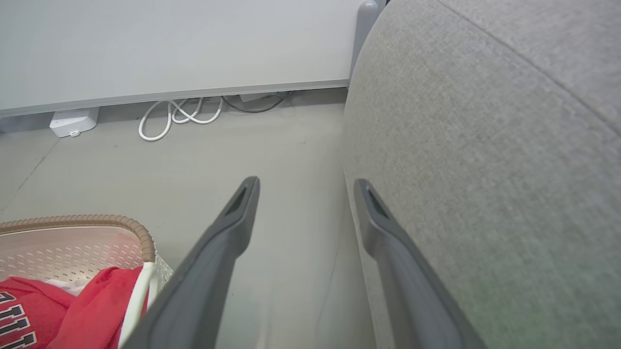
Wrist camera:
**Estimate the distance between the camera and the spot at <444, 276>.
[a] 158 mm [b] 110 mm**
b

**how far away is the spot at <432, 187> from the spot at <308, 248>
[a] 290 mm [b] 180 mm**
a

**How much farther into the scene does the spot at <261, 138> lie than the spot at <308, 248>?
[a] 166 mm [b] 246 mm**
a

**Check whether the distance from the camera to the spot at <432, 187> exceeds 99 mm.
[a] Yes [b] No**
a

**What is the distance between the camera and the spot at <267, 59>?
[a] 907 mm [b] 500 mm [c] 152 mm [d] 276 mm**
b

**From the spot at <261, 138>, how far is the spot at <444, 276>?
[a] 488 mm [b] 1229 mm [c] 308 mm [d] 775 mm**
a

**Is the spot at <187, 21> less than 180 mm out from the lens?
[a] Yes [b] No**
b

